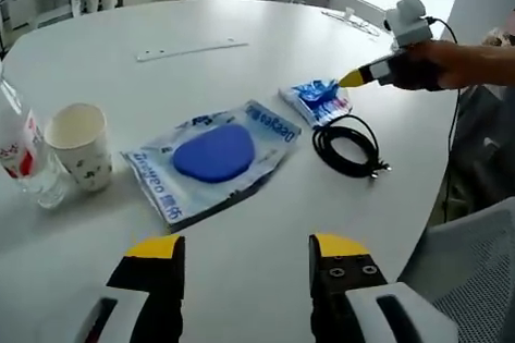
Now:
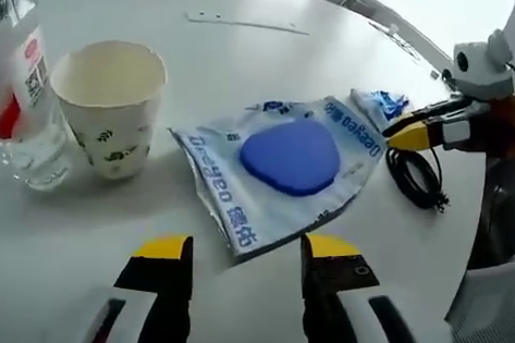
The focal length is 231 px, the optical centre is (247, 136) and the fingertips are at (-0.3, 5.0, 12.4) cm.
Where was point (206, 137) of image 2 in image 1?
[147, 153]
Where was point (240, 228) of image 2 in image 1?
[170, 208]
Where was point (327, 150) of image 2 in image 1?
[243, 145]
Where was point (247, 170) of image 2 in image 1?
[178, 170]
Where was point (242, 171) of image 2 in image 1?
[174, 172]
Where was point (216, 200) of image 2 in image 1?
[152, 192]
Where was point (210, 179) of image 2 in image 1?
[148, 179]
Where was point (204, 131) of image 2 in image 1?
[145, 149]
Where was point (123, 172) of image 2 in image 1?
[98, 185]
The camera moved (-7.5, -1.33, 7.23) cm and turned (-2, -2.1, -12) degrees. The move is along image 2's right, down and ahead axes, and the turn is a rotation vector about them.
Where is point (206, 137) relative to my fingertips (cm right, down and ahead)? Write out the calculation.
In image 1: (147, 153)
Lens distortion: too large to triangulate
Depth by eye ≈ 18.4 cm
Right of the camera = (x − centre x) × depth / focal length = (206 − 247) × 18.4 / 231 = -3.3 cm
Down from the camera = (y − centre y) × depth / focal length = (137 − 136) × 18.4 / 231 = 0.1 cm
From the fingertips = (right, down, depth) − fingertips = (-3.3, 0.1, 18.4) − (-0.3, 5.0, 12.4) = (-3.0, -4.9, 6.0) cm
Would closing now pinch that exact spot? no
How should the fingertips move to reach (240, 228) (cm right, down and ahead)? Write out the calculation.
In image 1: (170, 208)
Lens distortion: too large to triangulate
Depth by eye ≈ 14.1 cm
Right of the camera ≈ -0.5 cm
Down from the camera ≈ 5.9 cm
From the fingertips = (right, down, depth) − fingertips = (-0.5, 5.9, 14.1) − (-0.3, 5.0, 12.4) = (-0.2, 0.9, 1.7) cm
Would closing now pinch that exact spot? no
